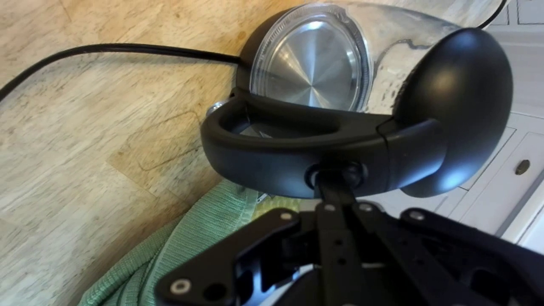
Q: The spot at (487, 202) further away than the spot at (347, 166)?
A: yep
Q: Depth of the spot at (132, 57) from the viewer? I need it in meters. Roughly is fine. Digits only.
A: 0.27
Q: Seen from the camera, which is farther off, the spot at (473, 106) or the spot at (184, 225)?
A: spot at (184, 225)
